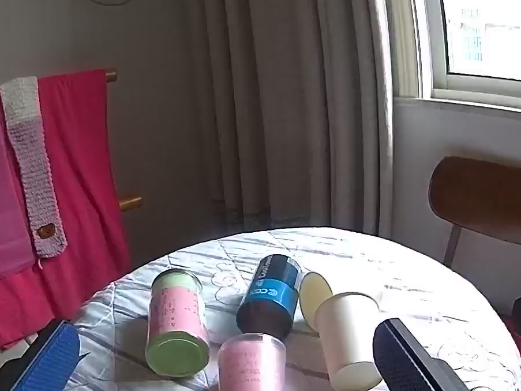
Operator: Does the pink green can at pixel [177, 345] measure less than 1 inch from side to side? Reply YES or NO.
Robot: NO.
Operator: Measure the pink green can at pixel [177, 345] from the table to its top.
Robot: In this pose, the height of the pink green can at pixel [177, 345] is 2.4 inches.
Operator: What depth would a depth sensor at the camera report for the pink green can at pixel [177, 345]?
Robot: The estimated depth of the pink green can at pixel [177, 345] from the camera is 13.2 inches.
